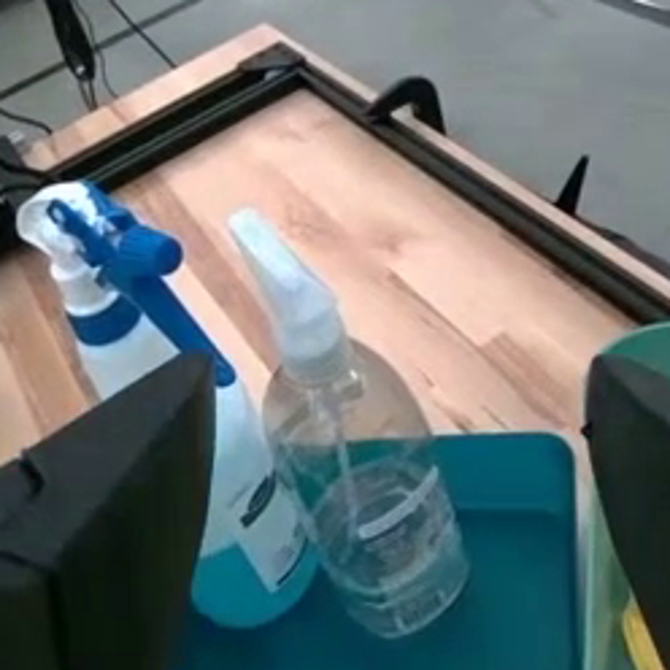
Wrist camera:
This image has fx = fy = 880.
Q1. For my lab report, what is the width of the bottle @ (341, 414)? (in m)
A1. Approx. 0.071 meters.

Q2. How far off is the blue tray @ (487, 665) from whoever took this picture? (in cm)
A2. Approx. 48.0 centimeters.

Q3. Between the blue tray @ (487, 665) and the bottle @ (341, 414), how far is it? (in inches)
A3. Approx. 7.5 inches.

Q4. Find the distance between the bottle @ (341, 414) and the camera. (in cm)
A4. Approx. 40.2 centimeters.

